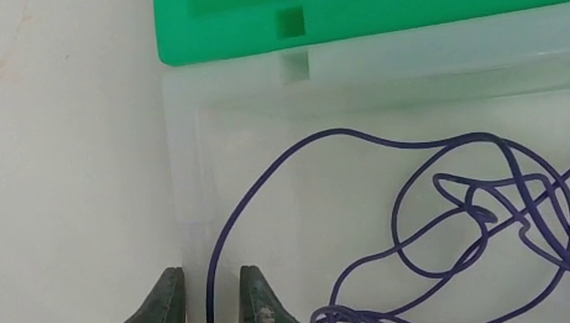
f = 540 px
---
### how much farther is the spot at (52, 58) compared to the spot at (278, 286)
About 3.5 centimetres.

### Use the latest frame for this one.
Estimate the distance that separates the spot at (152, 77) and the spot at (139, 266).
About 8.3 centimetres.

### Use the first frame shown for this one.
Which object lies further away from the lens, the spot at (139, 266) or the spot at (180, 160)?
The spot at (139, 266).

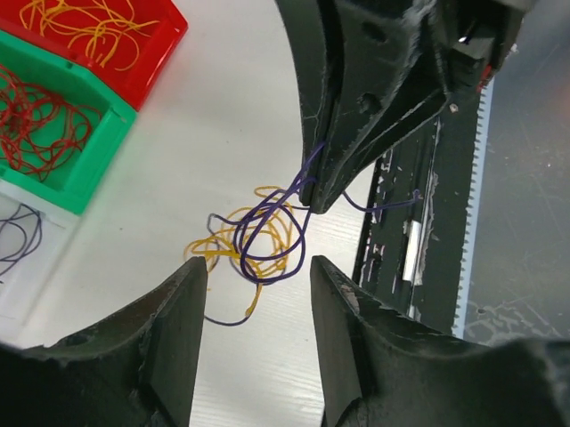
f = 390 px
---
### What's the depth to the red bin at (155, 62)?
About 39.6 centimetres.

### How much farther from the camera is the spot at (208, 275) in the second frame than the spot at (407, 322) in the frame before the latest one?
20.5 centimetres.

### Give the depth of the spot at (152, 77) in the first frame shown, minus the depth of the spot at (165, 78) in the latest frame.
-20.8 centimetres.

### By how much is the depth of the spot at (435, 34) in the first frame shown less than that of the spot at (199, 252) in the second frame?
28.3 centimetres.

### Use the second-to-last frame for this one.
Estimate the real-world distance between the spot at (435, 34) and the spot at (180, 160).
About 6.6 centimetres.

